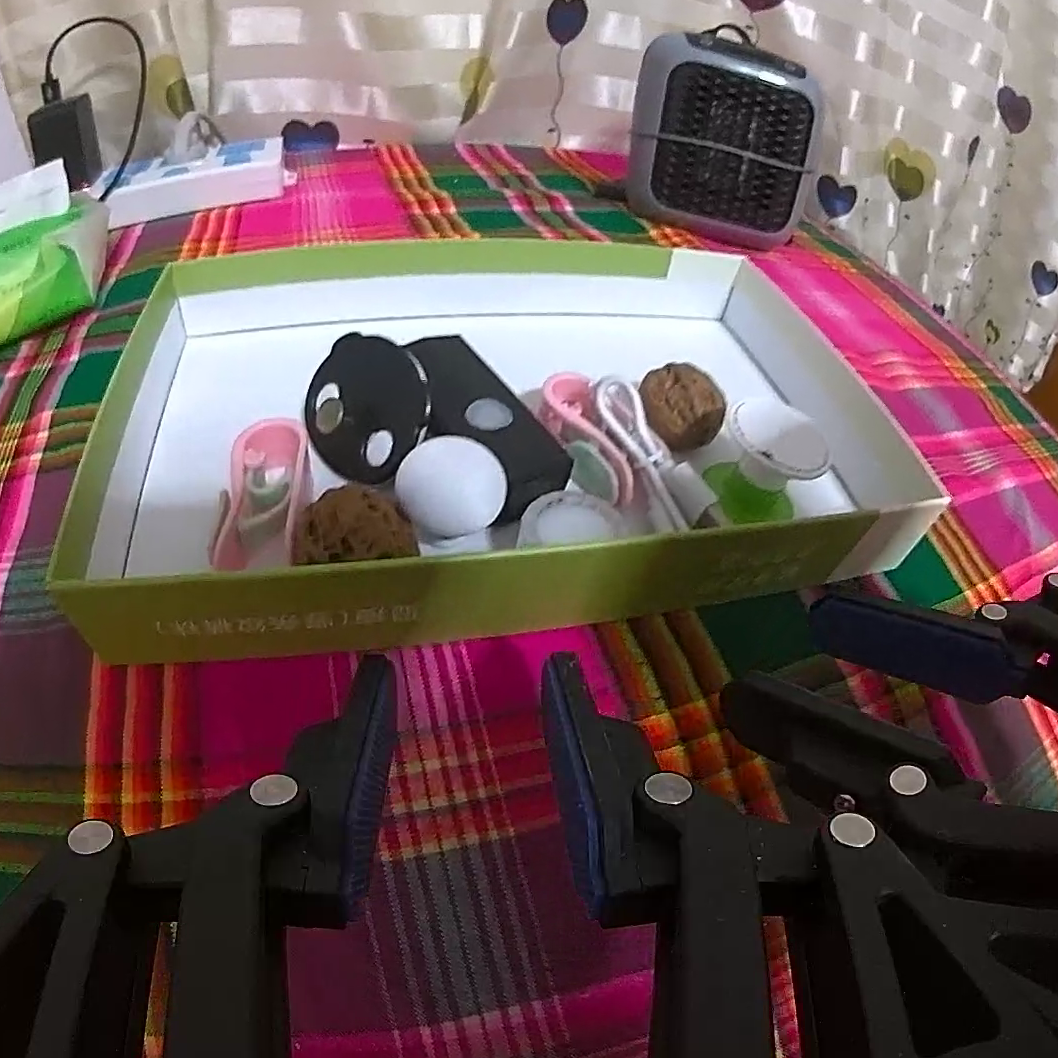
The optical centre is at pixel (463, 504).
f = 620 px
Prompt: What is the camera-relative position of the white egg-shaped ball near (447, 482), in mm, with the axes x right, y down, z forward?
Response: (-5, -7, 143)

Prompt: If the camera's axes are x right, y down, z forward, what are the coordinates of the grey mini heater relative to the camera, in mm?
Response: (153, -235, 286)

